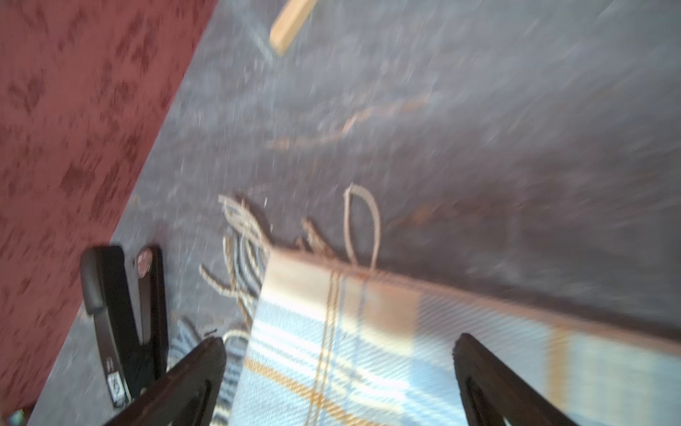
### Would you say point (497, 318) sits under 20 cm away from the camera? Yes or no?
yes

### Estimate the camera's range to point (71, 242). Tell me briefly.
Estimated at 34.5 cm.

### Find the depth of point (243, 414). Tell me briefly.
Somewhere near 18.3 cm.

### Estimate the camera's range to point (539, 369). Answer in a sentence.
The depth is 13.2 cm.

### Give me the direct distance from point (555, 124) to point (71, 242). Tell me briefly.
About 58.4 cm, straight-line.

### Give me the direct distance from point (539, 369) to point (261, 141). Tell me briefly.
Close to 29.6 cm.

